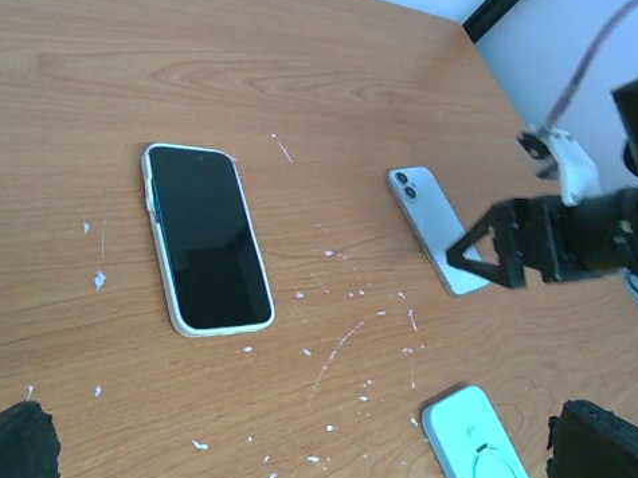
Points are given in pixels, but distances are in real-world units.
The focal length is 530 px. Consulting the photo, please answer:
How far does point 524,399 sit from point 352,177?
0.871 ft

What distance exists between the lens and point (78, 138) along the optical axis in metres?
0.370

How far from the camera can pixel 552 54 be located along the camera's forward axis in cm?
83.0

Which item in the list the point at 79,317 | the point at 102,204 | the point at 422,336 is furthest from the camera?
the point at 422,336

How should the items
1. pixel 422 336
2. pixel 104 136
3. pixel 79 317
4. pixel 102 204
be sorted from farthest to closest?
pixel 422 336
pixel 104 136
pixel 102 204
pixel 79 317

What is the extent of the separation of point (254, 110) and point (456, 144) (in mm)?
294

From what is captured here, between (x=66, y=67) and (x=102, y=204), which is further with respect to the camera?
(x=66, y=67)

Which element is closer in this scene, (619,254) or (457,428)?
(619,254)

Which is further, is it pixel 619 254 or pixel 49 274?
pixel 619 254

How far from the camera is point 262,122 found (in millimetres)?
489

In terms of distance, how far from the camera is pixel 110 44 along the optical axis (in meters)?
0.433

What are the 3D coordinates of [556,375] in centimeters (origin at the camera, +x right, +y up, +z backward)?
(24.3, -14.0, -54.6)

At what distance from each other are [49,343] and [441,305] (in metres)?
0.340

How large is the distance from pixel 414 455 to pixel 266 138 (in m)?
0.294

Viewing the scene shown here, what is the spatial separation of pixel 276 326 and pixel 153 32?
29.1cm

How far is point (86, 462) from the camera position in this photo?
27.4 centimetres

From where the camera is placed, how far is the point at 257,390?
1.153ft

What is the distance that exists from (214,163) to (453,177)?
1.051ft

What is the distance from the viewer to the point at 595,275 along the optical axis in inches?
15.67

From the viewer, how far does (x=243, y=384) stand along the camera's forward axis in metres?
0.348

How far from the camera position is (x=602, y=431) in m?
0.079

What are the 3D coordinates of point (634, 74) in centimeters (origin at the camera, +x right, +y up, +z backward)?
(43.7, 22.8, -74.3)

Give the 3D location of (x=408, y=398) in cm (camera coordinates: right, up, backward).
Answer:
(7.1, -12.7, -42.2)
